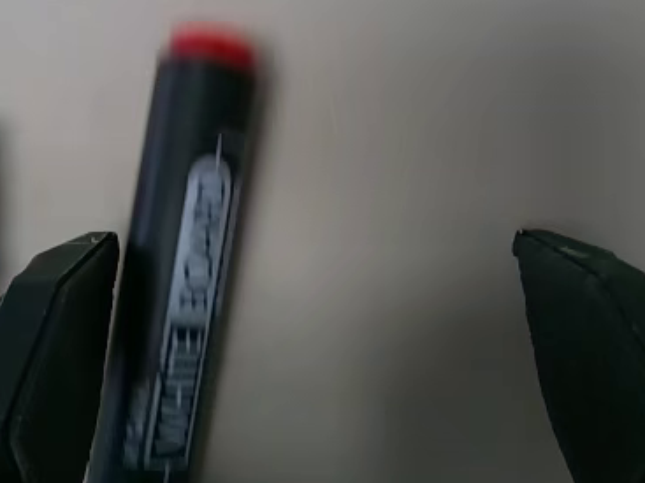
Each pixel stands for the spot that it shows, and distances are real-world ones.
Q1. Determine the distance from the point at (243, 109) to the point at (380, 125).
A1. 2.7 cm

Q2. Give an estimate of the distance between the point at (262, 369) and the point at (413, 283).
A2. 3.2 cm

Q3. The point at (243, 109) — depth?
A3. 12.4 cm

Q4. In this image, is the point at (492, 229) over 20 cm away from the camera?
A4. nope

